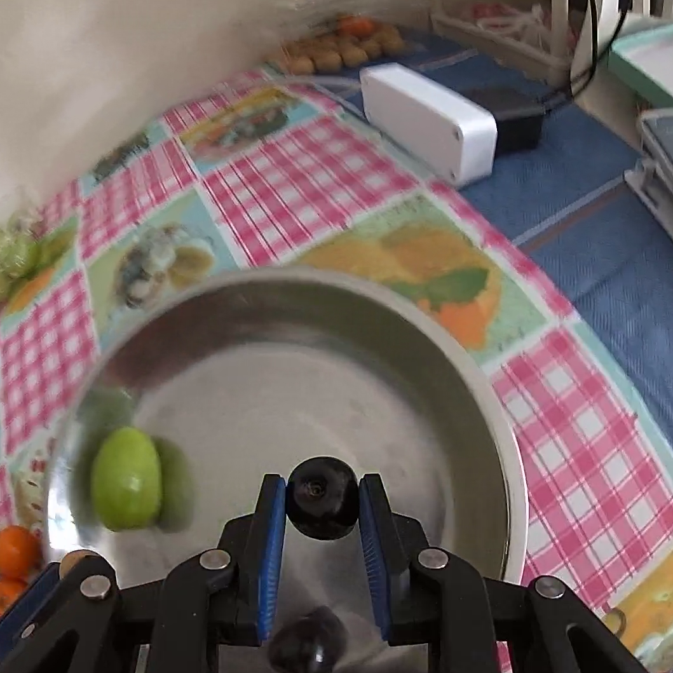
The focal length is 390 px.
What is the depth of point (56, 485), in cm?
17.6
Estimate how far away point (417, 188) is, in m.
0.220
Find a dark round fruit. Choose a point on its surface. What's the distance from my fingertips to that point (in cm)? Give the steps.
Where the fingertips would meet: at (320, 493), depth ~ 12.9 cm
Dark round fruit: at (322, 506), depth ~ 11.5 cm
Forward = object depth - fingertip depth = 11.5 - 12.9 = -1.4 cm
Right of the fingertips ~ 0.1 cm
Down from the fingertips ~ 0.0 cm
Straight-line distance = sqrt(forward**2 + right**2 + down**2) = sqrt((-1.4)**2 + 0.1**2 + 0.0**2) = 1.4 cm
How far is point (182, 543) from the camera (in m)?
0.180
